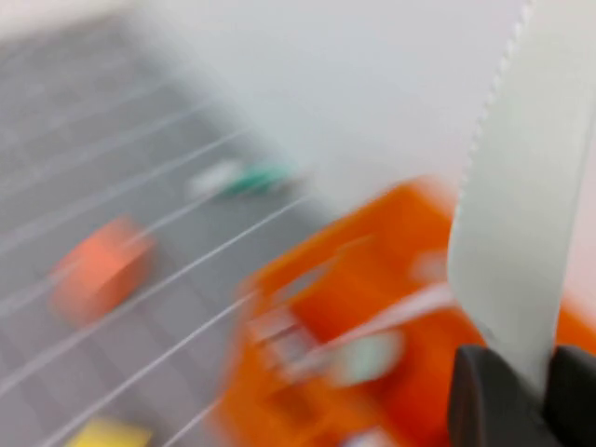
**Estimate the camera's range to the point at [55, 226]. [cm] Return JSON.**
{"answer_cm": 41.3}

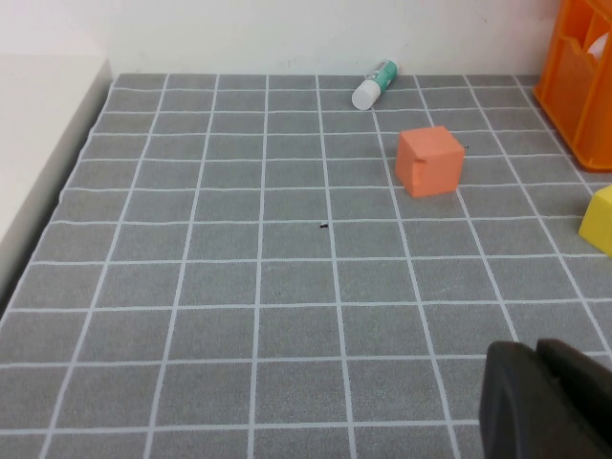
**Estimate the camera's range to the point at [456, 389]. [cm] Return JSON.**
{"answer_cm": 30.5}

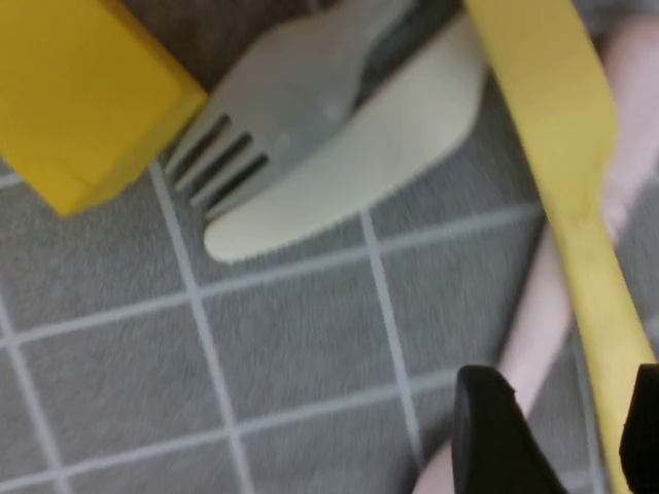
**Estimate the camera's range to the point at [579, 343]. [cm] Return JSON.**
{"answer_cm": 17.8}

